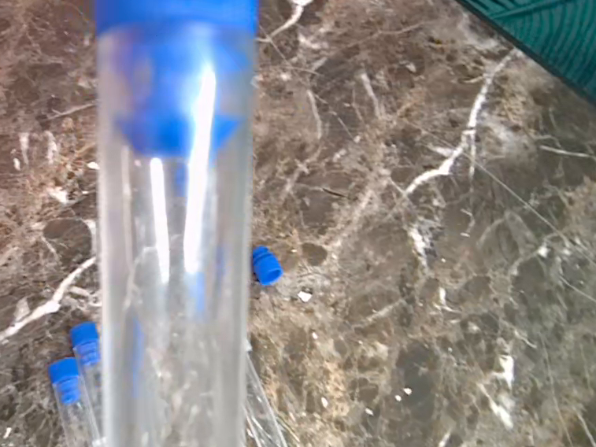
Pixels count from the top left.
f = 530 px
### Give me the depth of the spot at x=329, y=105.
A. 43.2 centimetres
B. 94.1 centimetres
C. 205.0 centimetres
A.

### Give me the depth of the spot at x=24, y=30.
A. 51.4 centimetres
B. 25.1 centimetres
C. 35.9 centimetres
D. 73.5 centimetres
C.

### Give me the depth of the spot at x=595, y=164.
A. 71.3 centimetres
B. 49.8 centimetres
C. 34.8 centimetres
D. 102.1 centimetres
B.

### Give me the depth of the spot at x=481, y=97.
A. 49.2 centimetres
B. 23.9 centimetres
A.

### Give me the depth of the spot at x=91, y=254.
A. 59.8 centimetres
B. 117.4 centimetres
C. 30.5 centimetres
C.

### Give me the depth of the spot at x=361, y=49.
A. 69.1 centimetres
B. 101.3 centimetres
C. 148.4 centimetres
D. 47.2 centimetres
D.

